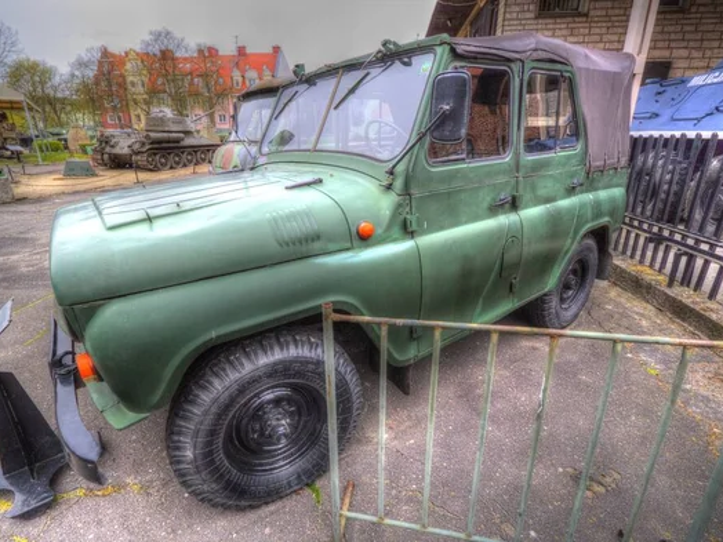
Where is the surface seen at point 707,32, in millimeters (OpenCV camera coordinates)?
(7475, -5177, 9120)

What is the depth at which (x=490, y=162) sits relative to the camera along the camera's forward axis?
2.49 meters

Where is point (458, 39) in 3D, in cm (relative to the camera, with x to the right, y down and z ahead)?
(54, -130, 230)

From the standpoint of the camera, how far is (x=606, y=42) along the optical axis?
8772 millimetres

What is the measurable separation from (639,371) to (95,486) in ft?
12.1

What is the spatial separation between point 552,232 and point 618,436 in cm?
135

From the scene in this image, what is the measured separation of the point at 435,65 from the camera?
7.10 feet

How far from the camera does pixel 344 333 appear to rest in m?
2.32

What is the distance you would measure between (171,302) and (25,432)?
55.4 inches

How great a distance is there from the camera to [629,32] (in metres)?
5.89

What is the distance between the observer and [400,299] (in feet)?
7.08

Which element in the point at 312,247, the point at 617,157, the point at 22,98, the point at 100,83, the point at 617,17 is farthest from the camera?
the point at 100,83

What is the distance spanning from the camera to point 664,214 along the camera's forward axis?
4650mm

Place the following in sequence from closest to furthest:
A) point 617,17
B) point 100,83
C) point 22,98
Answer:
point 617,17, point 22,98, point 100,83

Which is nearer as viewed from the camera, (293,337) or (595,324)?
(293,337)

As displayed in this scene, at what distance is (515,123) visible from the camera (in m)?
2.57

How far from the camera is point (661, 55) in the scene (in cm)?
939

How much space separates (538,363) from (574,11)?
343 inches

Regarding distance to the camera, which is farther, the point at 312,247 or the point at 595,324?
the point at 595,324

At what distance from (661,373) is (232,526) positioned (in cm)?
313

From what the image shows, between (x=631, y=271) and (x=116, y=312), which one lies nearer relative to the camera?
(x=116, y=312)

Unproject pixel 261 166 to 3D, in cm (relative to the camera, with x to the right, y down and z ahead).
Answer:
(-74, -77, 295)

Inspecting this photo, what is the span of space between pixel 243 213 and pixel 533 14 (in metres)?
9.42
